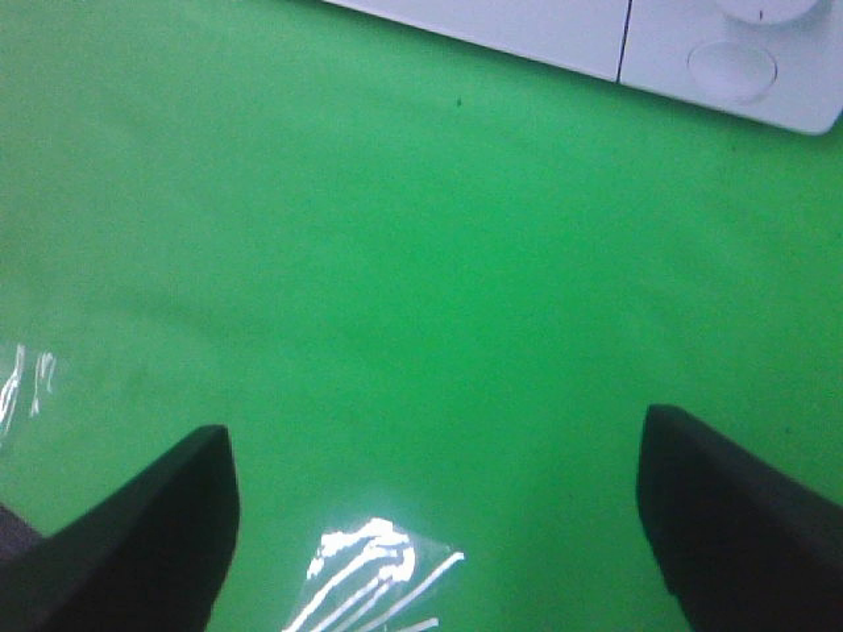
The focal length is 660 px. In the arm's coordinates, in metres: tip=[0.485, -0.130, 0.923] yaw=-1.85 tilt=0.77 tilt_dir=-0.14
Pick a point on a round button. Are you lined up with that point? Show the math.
Round button: at (733, 71)
Where the gripper would land if lowered vertically: (474, 547)
Error right in the picture ≈ 0.110 m
Error up in the picture ≈ 0.175 m
Picture right, in the arm's axes = (cos(yaw), sin(yaw)) = (cos(-1.85), sin(-1.85)) = (-0.276, -0.961)
Picture up, in the arm's axes = (-sin(yaw), cos(yaw)) = (0.961, -0.276)
Move = error right · picture right + error up · picture up = 0.110 · (-0.276, -0.961) + 0.175 · (0.961, -0.276) = (0.138, -0.154) m
Target = tip + move = (0.485, -0.130) + (0.138, -0.154) = (0.623, -0.284) m
Length of the move = √(0.138² + (-0.154)²) = 0.207 m
Lined up (within 0.02 m)? 0.207 ≥ 0.02, so no
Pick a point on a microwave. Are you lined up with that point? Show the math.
Microwave: at (761, 59)
Where the gripper would land if lowered vertically: (474, 547)
Error right in the picture ≈ 0.116 m
Error up in the picture ≈ 0.172 m
Picture right, in the arm's axes = (cos(yaw), sin(yaw)) = (cos(-1.85), sin(-1.85)) = (-0.276, -0.961)
Picture up, in the arm's axes = (-sin(yaw), cos(yaw)) = (0.961, -0.276)
Move = error right · picture right + error up · picture up = 0.116 · (-0.276, -0.961) + 0.172 · (0.961, -0.276) = (0.133, -0.159) m
Target = tip + move = (0.485, -0.130) + (0.133, -0.159) = (0.618, -0.289) m
Length of the move = √(0.133² + (-0.159)²) = 0.207 m
Lined up (within 0.02 m)? 0.207 ≥ 0.02, so no
